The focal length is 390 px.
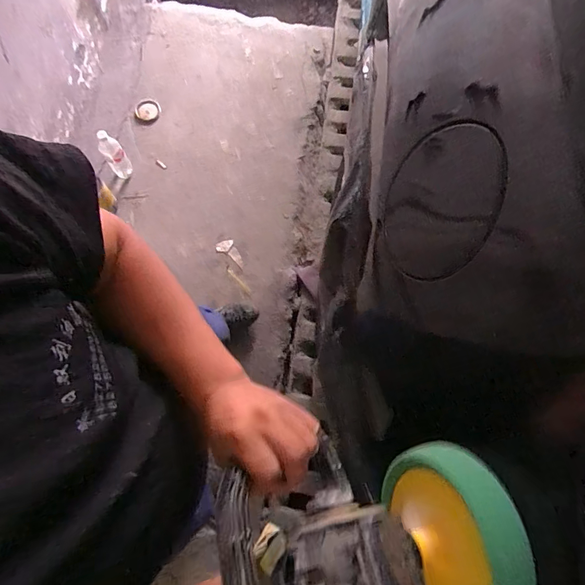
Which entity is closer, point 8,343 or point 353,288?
point 8,343

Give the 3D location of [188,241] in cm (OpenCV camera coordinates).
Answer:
(-38.8, -19.0, 145.1)

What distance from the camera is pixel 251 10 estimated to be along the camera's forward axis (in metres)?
2.040

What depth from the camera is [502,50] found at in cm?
52.8

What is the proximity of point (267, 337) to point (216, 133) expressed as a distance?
83.9 cm

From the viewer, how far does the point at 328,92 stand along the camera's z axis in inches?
66.84

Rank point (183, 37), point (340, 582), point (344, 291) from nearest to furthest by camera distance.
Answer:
point (340, 582), point (344, 291), point (183, 37)

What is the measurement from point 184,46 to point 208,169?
1.889ft

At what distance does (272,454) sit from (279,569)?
0.306ft

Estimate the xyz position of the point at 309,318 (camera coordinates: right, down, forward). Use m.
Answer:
(0.064, 0.099, 1.465)

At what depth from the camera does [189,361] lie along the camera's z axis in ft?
1.238

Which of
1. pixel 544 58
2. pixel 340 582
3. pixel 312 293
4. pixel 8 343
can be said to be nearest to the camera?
pixel 8 343

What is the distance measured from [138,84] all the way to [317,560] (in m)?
1.790

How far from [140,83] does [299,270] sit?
39.89 inches

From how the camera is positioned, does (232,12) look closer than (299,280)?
No

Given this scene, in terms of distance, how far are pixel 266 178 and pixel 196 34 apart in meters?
0.722

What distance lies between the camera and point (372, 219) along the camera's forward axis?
23.37 inches

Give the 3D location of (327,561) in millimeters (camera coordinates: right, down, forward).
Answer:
(26, 205, 296)

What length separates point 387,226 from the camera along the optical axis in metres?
0.597

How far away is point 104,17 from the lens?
1548mm

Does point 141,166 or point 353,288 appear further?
point 141,166

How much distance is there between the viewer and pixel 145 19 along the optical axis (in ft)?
5.515

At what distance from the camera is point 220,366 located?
1.268 ft
